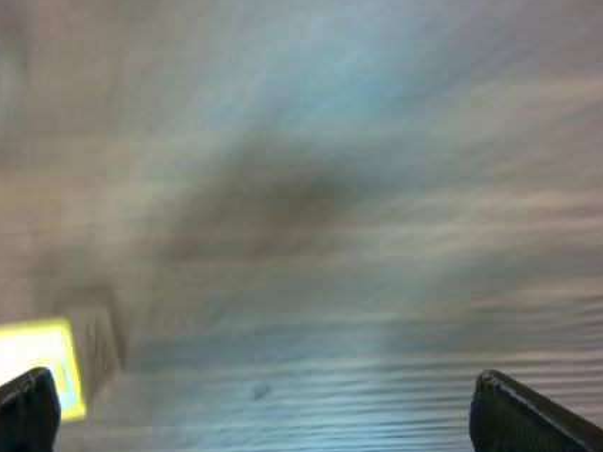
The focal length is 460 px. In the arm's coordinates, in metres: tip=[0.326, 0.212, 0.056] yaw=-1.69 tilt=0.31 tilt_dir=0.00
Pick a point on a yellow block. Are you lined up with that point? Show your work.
Yellow block: at (27, 346)
Going straight down, the gripper lands at: (270, 301)
Gap right in the image ≈ -0.071 m
Gap up in the image ≈ -0.006 m
Image right, in the arm's axes = (cos(yaw), sin(yaw)) = (cos(-1.69), sin(-1.69)) = (-0.119, -0.993)
Image up, in the arm's axes = (-sin(yaw), cos(yaw)) = (0.993, -0.119)
Move = gap right × image right + gap up × image up = -0.071 × (-0.119, -0.993) + (-0.006) × (0.993, -0.119) = (0.002, 0.071) m
Goal = tip + move = (0.326, 0.212) + (0.002, 0.071) = (0.328, 0.283) m
Length of the move = √(0.002² + 0.071²) = 0.071 m
Lined up (within 0.02 m)? 0.071 ≥ 0.02, so no
